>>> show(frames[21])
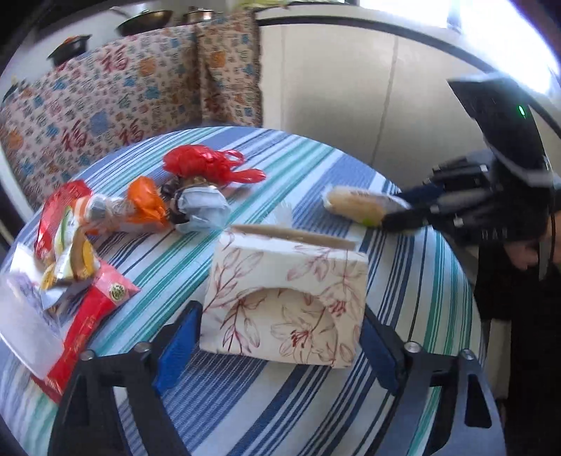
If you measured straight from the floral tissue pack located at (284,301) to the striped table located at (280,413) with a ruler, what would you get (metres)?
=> 0.065 metres.
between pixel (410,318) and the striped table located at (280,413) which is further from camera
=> Pixel (410,318).
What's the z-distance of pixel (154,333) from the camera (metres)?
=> 0.117 metres.
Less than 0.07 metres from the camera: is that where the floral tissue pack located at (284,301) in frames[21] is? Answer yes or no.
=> No.
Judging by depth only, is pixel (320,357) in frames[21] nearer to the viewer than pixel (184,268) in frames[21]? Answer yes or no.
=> Yes.
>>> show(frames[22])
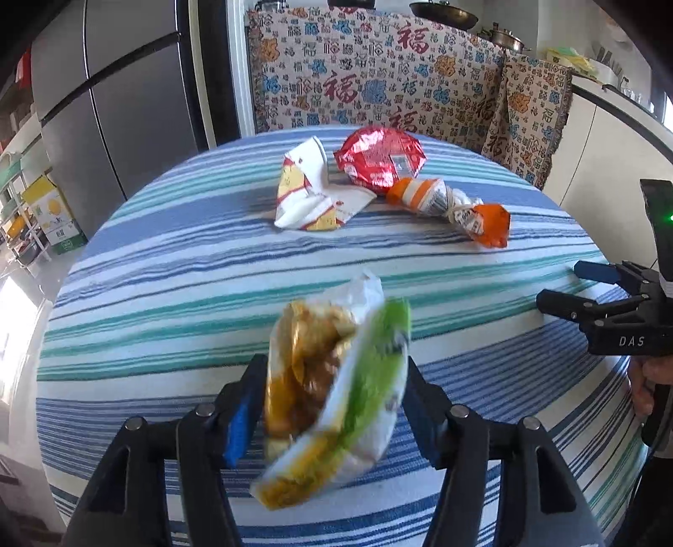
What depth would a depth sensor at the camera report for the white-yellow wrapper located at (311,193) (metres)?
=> 0.208 metres.
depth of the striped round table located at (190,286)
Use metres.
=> 0.157 metres.
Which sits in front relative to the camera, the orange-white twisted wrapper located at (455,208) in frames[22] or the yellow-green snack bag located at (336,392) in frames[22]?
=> The yellow-green snack bag.
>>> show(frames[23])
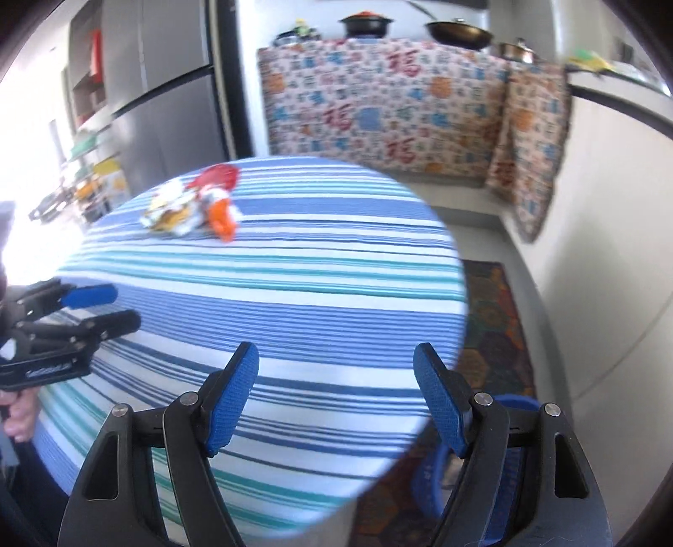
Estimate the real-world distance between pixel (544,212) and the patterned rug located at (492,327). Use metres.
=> 0.415 metres.
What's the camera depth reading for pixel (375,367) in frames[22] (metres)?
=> 0.079 metres.
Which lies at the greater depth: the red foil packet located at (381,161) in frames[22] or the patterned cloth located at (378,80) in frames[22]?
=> The patterned cloth.
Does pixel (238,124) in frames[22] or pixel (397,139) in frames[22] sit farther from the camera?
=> Pixel (238,124) in frames[22].
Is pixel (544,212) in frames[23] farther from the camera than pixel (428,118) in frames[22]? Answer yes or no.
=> No.
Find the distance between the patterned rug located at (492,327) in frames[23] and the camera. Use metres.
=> 0.706 metres.
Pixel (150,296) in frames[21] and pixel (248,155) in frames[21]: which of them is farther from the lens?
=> Pixel (248,155) in frames[21].
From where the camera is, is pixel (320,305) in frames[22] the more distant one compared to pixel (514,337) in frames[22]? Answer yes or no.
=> No.
